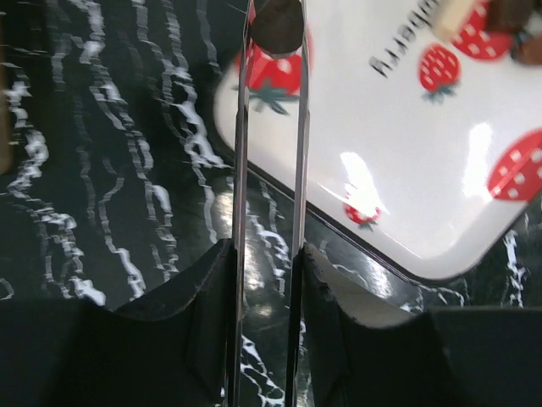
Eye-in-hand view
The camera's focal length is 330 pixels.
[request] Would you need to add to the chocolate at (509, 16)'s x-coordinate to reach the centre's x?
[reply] no
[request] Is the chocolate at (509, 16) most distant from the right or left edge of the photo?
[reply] left
